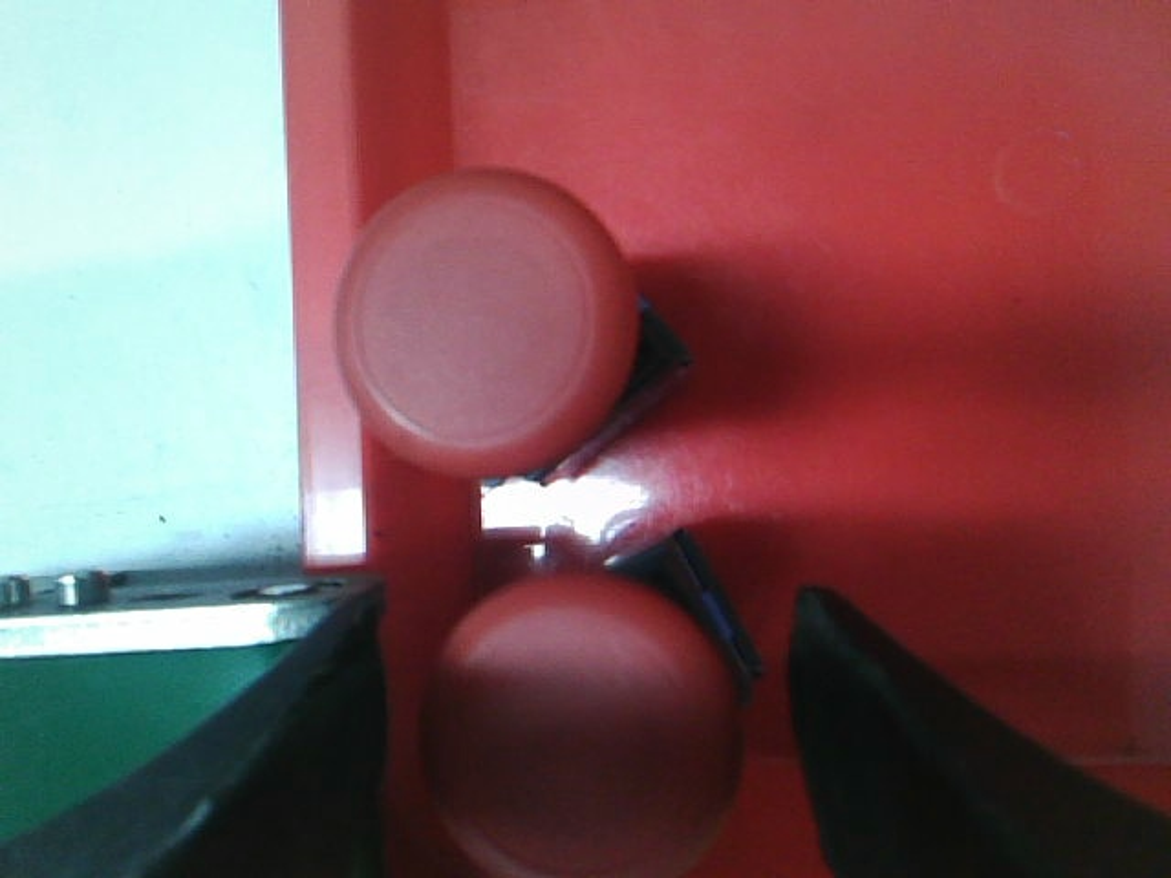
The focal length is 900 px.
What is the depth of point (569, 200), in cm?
11.1
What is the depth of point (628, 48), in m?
0.19
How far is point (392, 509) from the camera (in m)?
0.15
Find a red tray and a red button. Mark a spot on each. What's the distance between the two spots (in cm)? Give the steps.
Red tray: at (891, 211), depth ≈ 17.6 cm
Red button: at (489, 302), depth ≈ 11.0 cm
Offset across the image ≈ 7.6 cm
Depth offset = 17.6 − 11.0 = 6.6 cm
Distance = √(offset across the image² + depth offset²) = √(7.6² + 6.6²) = 10.1 cm
